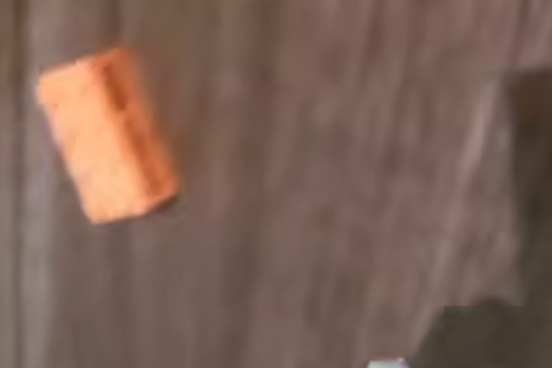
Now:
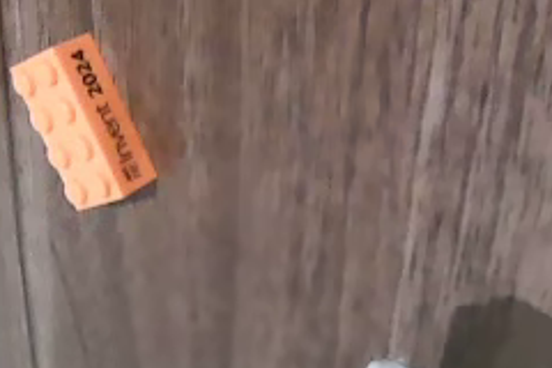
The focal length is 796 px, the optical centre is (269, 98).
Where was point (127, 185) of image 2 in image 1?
[148, 200]
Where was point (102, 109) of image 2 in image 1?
[127, 123]
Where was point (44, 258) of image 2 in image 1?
[44, 268]
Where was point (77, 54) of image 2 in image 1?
[106, 67]
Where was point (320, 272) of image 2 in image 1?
[342, 294]
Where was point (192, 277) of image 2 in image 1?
[204, 292]
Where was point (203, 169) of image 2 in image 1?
[228, 188]
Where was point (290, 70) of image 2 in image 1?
[330, 99]
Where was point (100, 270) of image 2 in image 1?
[104, 282]
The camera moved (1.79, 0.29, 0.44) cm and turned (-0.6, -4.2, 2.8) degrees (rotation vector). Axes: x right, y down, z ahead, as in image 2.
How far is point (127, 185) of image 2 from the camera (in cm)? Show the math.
Match in image 1: (148, 200)
Lens distortion: small
With the camera's turn undone = (148, 200) rotated by (0.6, 4.2, -2.8) degrees = (212, 195)
Parallax in x = 212 − 127 = 85 px
Pixels from centre = 212 − 269 = -57 px
Depth = (focal length × move right − pixels from centre × move ahead) / parallax = (796 × 1.79 − (-57) × 0.44) / 85 = (1424.84 − (-25.08)) / 85 = 1449.92 / 85 = 17.1 cm
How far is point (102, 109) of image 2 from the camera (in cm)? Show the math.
Match in image 1: (127, 123)
Lens distortion: small
With the camera's turn undone = (127, 123) rotated by (0.6, 4.2, -2.8) degrees = (188, 120)
Parallax in x = 188 − 102 = 86 px
Pixels from centre = 188 − 269 = -81 px
Depth = (focal length × move right − pixels from centre × move ahead) / parallax = (796 × 1.79 − (-81) × 0.44) / 86 = (1424.84 − (-35.64)) / 86 = 1460.48 / 86 = 17.0 cm
